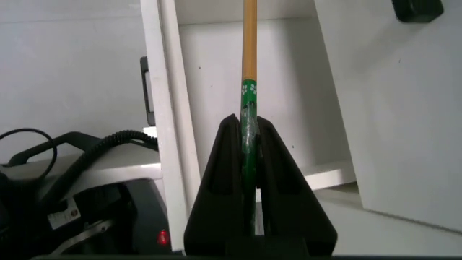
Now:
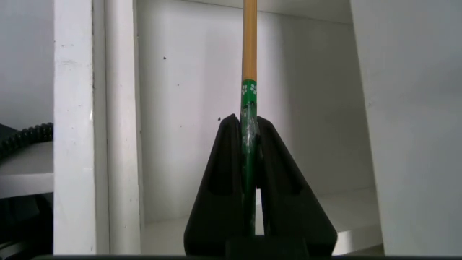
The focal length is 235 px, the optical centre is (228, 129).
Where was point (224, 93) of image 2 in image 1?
hidden
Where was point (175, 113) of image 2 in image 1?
[212, 108]
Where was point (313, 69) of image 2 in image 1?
[318, 58]
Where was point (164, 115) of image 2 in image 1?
[204, 110]
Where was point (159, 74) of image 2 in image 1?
[197, 81]
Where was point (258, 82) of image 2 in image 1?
[273, 76]
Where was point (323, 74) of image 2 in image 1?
[328, 61]
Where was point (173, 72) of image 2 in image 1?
[207, 78]
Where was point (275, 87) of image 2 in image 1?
[287, 77]
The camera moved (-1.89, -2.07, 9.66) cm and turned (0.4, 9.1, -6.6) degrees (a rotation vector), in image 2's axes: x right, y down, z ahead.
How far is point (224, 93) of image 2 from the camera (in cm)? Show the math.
In image 1: hidden, so can't triangulate
Depth by eye ≈ 30.7 cm
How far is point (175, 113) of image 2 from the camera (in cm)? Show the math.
In image 1: (212, 108)
Lens distortion: small
With the camera's turn undone = (212, 108) rotated by (-0.4, -9.1, 6.6) degrees = (176, 105)
Shift in y = 105 − 113 = -8 px, too small to triangulate
Depth by eye ≈ 29.5 cm
